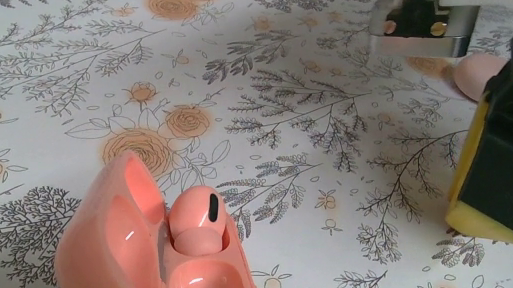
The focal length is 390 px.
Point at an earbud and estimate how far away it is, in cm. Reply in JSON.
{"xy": [196, 214], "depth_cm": 9.4}
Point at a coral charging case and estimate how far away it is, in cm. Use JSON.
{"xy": [121, 273], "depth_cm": 6.1}
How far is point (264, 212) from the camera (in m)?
0.209
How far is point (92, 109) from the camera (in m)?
0.242
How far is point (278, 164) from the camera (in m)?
0.232
